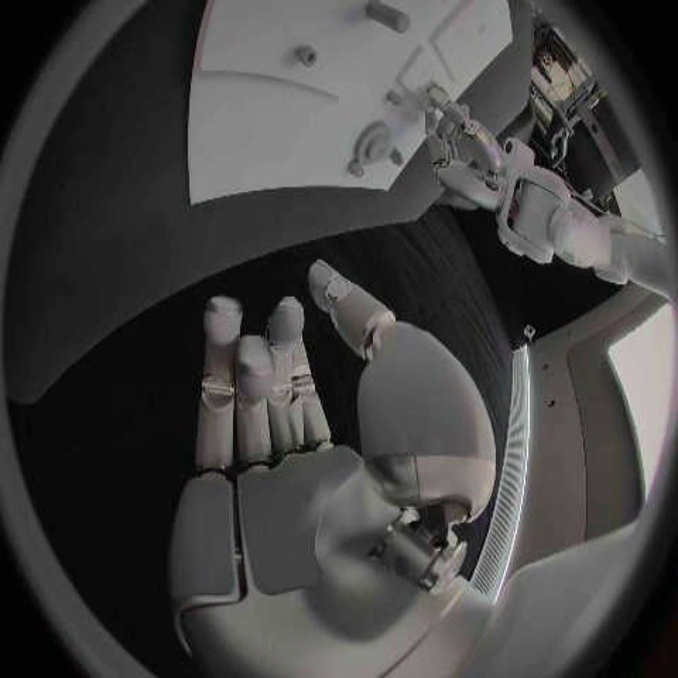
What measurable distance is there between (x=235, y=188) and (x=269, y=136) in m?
0.06

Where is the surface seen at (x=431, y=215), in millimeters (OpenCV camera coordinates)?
(1025, -1031, 1688)

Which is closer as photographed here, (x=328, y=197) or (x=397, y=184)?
(x=328, y=197)

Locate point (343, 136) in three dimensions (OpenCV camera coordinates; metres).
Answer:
(0.013, -0.207, 0.191)

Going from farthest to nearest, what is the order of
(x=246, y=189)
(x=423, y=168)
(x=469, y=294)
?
1. (x=469, y=294)
2. (x=423, y=168)
3. (x=246, y=189)

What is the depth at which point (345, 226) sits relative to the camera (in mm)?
423

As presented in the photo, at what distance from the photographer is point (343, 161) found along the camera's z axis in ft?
0.76

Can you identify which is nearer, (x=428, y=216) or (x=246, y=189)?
(x=246, y=189)

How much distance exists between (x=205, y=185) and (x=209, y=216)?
1.66 inches

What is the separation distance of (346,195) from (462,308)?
1777 millimetres

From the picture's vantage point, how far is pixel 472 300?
1782 mm

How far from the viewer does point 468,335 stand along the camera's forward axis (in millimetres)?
1566

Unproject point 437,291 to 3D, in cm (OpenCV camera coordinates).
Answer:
(84.5, -30.2, 140.6)

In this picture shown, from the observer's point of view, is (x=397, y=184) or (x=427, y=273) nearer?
(x=397, y=184)

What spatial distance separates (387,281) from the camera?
111.9cm

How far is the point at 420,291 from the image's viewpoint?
1277 millimetres

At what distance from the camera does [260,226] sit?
25.2 centimetres

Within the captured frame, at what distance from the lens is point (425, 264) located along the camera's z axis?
4.582ft

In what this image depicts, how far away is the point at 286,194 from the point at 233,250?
4.08 inches

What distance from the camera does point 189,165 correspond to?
112 mm

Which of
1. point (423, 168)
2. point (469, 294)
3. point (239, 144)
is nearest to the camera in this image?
point (239, 144)

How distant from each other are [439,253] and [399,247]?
0.64m
